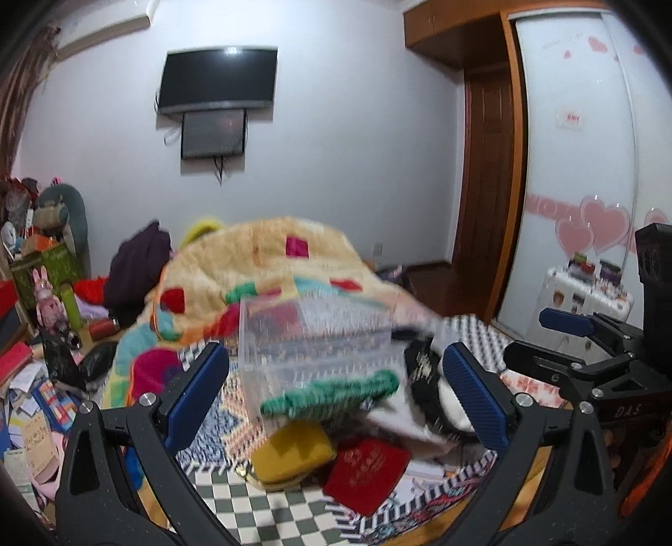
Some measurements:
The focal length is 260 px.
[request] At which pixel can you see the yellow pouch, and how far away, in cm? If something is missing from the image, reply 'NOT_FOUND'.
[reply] (292, 456), 15.1cm
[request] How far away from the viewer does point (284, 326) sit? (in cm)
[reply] 41.1
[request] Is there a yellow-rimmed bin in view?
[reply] Nope
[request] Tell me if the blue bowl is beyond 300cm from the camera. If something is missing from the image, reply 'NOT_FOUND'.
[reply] NOT_FOUND
